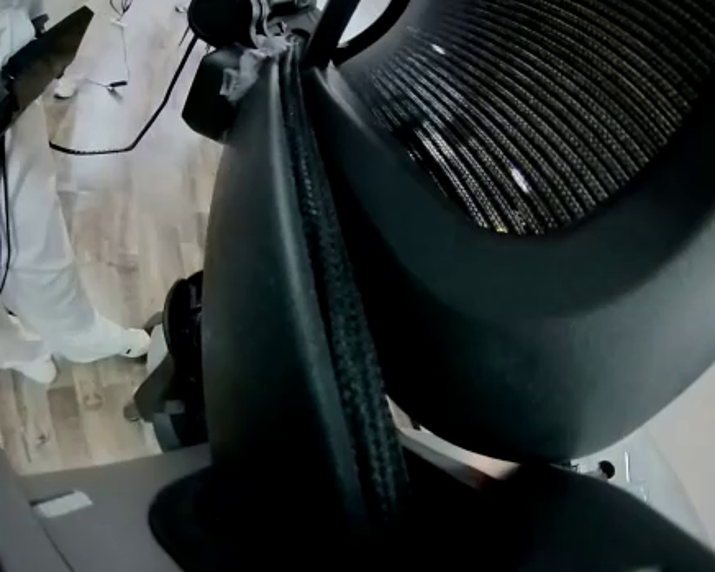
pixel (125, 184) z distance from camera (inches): 35
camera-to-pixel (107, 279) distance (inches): 27
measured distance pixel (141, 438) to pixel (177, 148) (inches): 62
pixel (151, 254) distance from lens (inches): 35
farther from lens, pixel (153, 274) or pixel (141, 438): pixel (153, 274)
